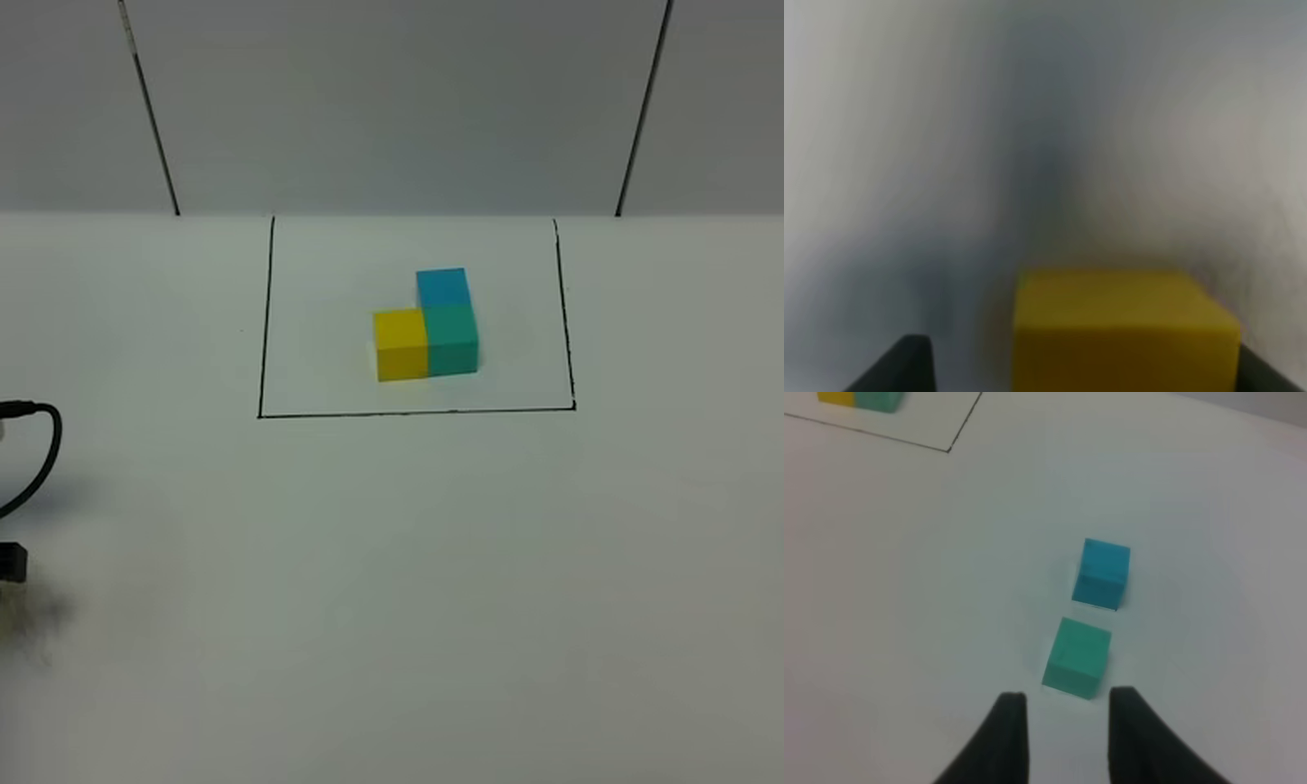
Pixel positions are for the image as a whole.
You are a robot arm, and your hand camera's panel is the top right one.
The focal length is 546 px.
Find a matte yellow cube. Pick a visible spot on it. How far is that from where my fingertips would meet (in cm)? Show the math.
Where the fingertips would meet: at (1072, 353), depth ≈ 12.4 cm
Matte yellow cube: at (1124, 361), depth ≈ 9.5 cm
Forward = object depth − fingertip depth = 9.5 − 12.4 = -2.9 cm
Right of the fingertips ≈ 0.8 cm
Down from the fingertips ≈ -0.6 cm
Distance = √(forward² + right² + down²) = √((-2.9)² + 0.8² + (-0.6)²) = 3.1 cm
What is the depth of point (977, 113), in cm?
12.9
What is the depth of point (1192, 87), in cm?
13.1
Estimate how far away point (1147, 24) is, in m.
0.128
